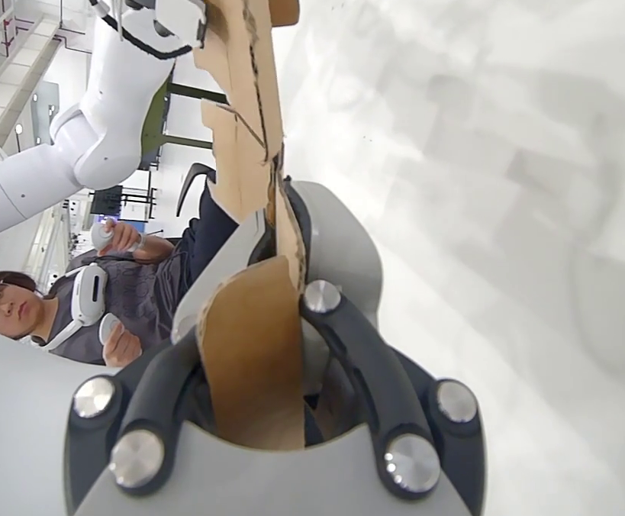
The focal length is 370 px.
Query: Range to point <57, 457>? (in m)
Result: 0.380
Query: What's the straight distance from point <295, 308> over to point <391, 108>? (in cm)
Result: 26.0
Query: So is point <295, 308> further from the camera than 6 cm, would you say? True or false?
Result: True
